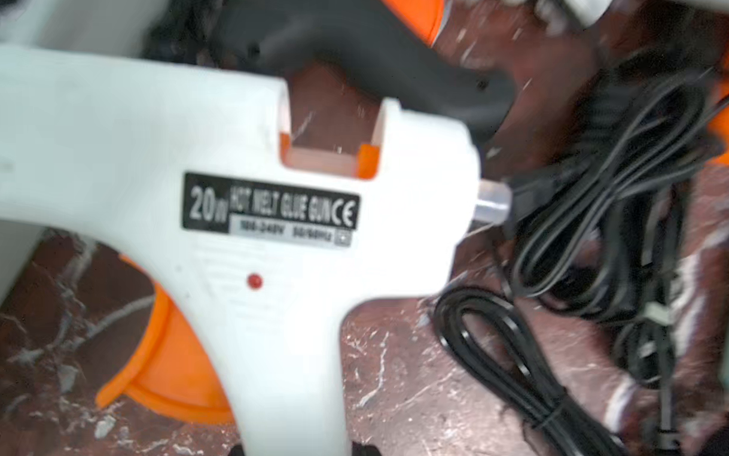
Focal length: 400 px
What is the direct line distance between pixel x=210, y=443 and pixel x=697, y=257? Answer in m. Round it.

~0.26 m

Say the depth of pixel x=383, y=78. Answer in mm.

~187 mm

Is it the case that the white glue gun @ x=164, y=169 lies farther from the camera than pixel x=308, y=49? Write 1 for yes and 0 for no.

0

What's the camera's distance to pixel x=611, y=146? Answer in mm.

~176 mm

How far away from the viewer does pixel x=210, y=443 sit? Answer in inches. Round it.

~8 in

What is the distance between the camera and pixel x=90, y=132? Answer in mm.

~60 mm

